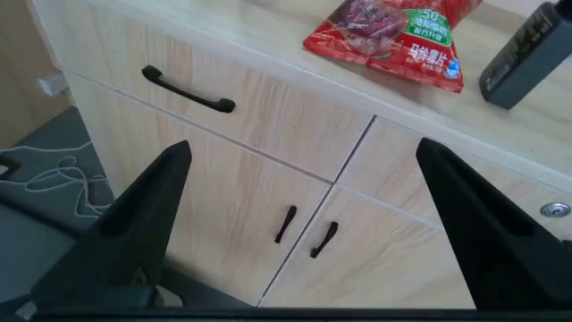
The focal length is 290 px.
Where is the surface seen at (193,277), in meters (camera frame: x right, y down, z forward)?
(-0.353, 0.448, 1.119)

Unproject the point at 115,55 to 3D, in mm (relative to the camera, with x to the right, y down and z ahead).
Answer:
(-222, -140, 377)

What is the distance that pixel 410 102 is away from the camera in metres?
0.318

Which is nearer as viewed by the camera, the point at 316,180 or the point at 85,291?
the point at 85,291

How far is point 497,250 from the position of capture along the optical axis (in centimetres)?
7.6

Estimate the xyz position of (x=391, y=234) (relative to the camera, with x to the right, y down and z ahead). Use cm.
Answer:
(18.1, 12.4, 49.1)

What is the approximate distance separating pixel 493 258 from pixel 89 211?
1331mm

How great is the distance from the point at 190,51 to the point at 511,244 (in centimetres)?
34.0

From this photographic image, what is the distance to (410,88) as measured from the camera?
33.0 centimetres

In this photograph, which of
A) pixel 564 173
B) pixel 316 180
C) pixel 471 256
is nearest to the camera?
pixel 471 256

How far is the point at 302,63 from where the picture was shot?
0.318 meters

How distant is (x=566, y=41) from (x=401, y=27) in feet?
0.534

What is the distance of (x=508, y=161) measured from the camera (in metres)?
0.314

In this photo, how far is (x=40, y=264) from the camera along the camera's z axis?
987 mm

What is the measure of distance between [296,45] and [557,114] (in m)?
0.337

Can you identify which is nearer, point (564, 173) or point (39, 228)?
point (564, 173)

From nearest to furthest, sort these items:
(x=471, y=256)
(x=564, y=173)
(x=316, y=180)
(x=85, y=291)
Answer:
(x=85, y=291)
(x=471, y=256)
(x=564, y=173)
(x=316, y=180)

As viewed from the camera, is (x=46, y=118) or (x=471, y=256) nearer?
(x=471, y=256)

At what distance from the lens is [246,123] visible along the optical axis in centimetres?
39.3

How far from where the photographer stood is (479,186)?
0.092 m

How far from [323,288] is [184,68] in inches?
26.84

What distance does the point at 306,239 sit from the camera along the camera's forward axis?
0.602m

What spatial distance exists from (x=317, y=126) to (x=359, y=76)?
0.075m
